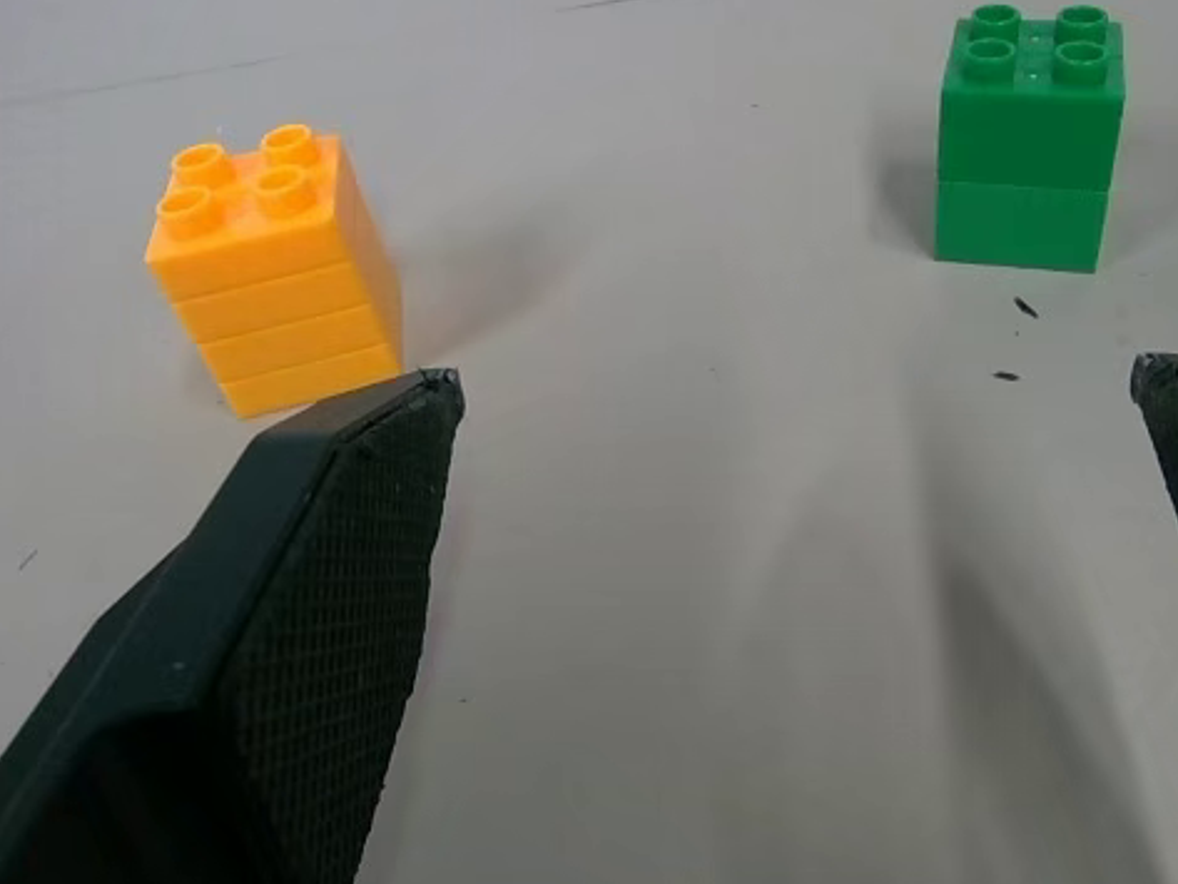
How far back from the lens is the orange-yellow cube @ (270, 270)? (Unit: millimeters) 159 mm
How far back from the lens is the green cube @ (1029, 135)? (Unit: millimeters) 168 mm
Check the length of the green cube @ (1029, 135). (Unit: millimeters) 45 mm
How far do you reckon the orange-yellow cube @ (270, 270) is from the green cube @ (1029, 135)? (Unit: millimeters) 128 mm
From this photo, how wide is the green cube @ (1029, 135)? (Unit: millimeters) 30 mm
